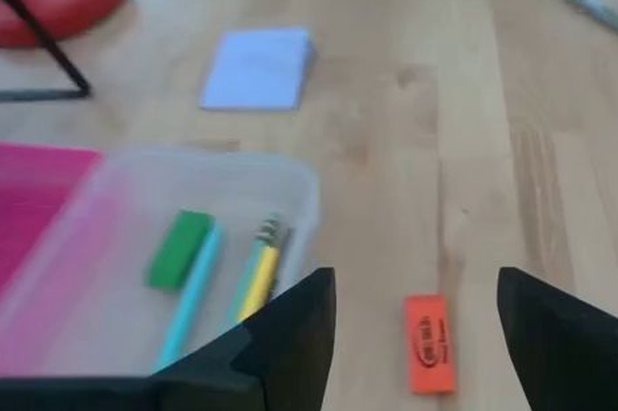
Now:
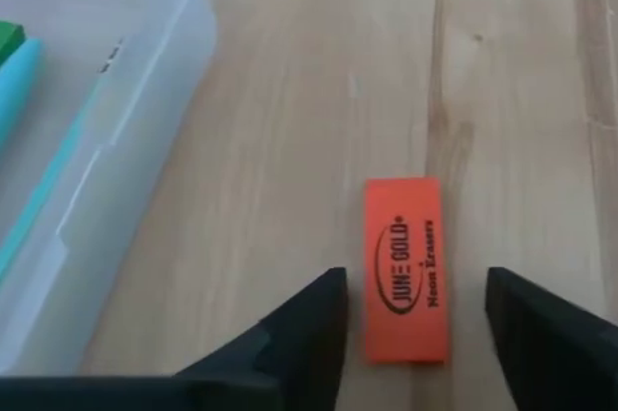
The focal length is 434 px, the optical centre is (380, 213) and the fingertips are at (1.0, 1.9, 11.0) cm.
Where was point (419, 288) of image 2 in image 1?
[438, 353]
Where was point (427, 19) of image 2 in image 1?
[435, 201]
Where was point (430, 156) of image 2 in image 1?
[440, 282]
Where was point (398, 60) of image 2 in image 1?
[419, 227]
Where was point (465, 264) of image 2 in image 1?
[462, 340]
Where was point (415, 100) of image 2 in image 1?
[429, 251]
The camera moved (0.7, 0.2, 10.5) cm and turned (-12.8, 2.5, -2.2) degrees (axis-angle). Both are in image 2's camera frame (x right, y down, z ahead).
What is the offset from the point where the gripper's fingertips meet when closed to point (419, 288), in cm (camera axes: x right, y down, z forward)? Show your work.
Match in image 1: (438, 353)
Lens distortion: small
With the camera's turn undone = (438, 353) rotated by (12.8, -2.5, 2.2) degrees = (413, 253)
Shift in y = 253 - 288 = -35 px
Pixels from centre = 253 - 213 = 40 px
Depth = (focal length * move down - pixels from centre * move ahead) / shift = (434 * 0.2 - 40 * 10.5) / (-35) = (86.8 - 420) / (-35) = -333.2 / (-35) = 9.5 cm
Right of the camera = (x - centre x) * depth / focal length = (419 - 380) * 9.5 / 434 = 0.9 cm
Down from the camera = (y - centre y) * depth / focal length = (288 - 213) * 9.5 / 434 = 1.6 cm
From the fingertips = (right, down, depth) - fingertips = (0.9, 1.6, 9.5) - (1.0, 1.9, 11.0) = (-0.1, -0.3, -1.5) cm
Between the fingers? yes
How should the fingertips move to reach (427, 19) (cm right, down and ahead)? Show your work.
Match in image 1: (435, 201)
Lens distortion: small
With the camera's turn undone = (435, 201) rotated by (12.8, -2.5, 2.2) degrees = (420, 104)
Shift in y = 104 - 19 = 85 px
Pixels from centre = 104 - 213 = -109 px
Depth = (focal length * move down - pixels from centre * move ahead) / shift = (434 * 0.2 - (-109) * 10.5) / 85 = (86.8 - (-1144.5)) / 85 = 1231.3 / 85 = 14.5 cm
Right of the camera = (x - centre x) * depth / focal length = (427 - 380) * 14.5 / 434 = 1.6 cm
Down from the camera = (y - centre y) * depth / focal length = (19 - 213) * 14.5 / 434 = -6.5 cm
From the fingertips = (right, down, depth) - fingertips = (1.6, -6.5, 14.5) - (1.0, 1.9, 11.0) = (0.6, -8.4, 3.5) cm
Between the fingers? no
